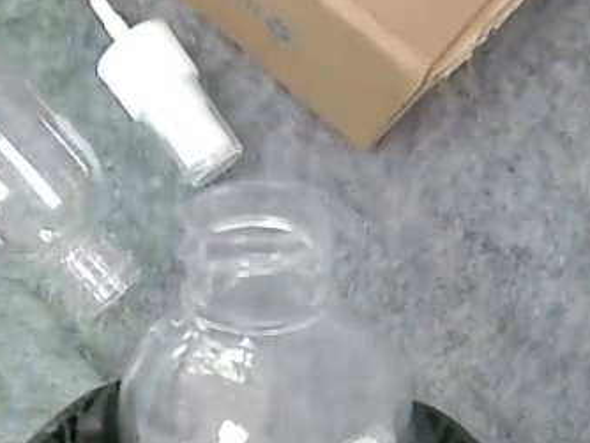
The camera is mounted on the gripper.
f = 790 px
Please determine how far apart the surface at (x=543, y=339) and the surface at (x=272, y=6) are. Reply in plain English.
roughly 119 millimetres
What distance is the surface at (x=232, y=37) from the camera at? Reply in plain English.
About 232 millimetres.
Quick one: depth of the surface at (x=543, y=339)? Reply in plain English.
I'd estimate 229 millimetres.
